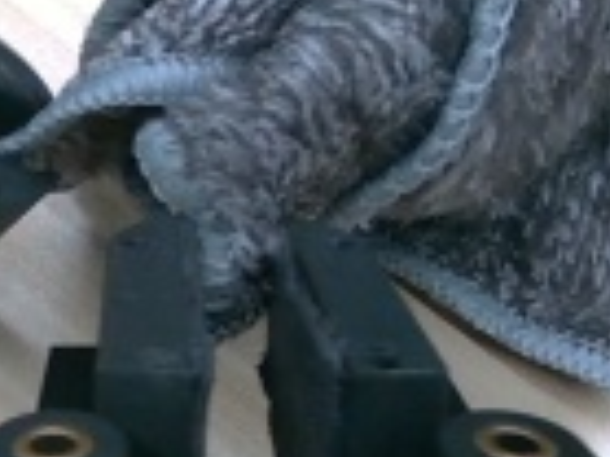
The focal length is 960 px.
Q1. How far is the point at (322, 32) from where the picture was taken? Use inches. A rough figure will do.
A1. Close to 4 inches.

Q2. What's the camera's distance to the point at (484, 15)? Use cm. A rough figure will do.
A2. The depth is 11 centimeters.

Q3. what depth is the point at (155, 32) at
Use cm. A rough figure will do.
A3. 12 centimeters or so.

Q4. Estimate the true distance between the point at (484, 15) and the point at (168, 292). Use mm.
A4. Estimated: 54 millimeters.

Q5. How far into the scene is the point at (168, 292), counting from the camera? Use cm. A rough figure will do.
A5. The depth is 8 centimeters.

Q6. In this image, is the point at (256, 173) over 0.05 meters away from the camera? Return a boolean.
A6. true

